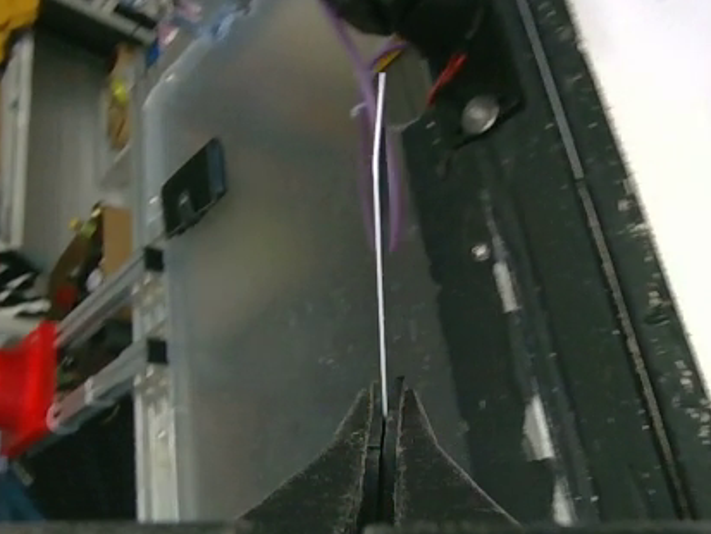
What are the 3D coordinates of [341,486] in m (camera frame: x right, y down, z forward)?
(-0.002, 0.029, 0.088)

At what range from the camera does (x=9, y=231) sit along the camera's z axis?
2106 mm

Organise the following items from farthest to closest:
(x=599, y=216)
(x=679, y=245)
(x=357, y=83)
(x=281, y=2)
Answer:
(x=281, y=2) > (x=357, y=83) > (x=599, y=216) > (x=679, y=245)

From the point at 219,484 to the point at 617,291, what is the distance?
0.432 metres

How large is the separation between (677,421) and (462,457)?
0.144 metres

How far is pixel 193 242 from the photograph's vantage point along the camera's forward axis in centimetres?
78.3

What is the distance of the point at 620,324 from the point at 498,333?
8.4cm

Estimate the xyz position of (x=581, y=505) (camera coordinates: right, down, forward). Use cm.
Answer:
(12.9, 13.6, 36.8)

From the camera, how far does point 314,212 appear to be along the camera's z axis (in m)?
0.618

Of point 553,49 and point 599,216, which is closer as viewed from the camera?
point 599,216

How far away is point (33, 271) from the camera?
6.922ft

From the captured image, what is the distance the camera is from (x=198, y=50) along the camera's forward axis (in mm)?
877

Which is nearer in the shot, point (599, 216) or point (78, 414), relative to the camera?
point (599, 216)

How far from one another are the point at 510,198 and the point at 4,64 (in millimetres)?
2524

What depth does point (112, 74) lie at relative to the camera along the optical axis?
3.099m

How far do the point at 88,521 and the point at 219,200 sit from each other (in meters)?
0.595

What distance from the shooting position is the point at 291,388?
59.2 centimetres

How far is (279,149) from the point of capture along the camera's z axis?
684mm

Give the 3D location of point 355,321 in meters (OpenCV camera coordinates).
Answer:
(0.001, 0.044, 0.546)

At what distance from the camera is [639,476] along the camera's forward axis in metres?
0.347

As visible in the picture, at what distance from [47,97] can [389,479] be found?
10.153 ft

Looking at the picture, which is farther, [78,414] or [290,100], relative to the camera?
[78,414]

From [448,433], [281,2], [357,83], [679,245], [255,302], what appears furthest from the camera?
[281,2]
